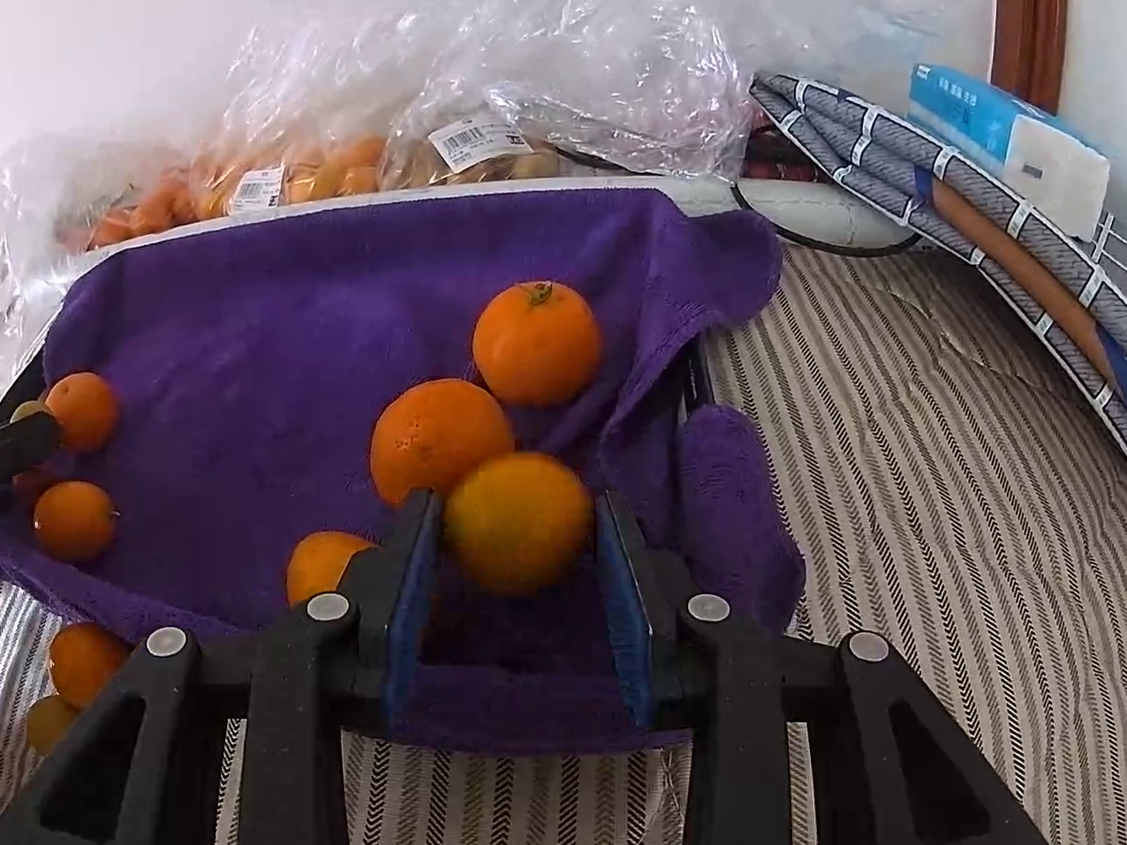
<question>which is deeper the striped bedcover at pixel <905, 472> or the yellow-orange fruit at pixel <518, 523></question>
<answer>The striped bedcover.</answer>
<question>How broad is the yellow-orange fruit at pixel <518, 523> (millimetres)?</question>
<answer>32 millimetres.</answer>
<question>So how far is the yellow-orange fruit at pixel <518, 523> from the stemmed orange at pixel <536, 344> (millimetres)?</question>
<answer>71 millimetres.</answer>
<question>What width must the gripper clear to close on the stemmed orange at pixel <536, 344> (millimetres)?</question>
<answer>42 millimetres.</answer>
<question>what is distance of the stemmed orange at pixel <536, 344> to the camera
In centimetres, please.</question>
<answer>16.7 centimetres.</answer>
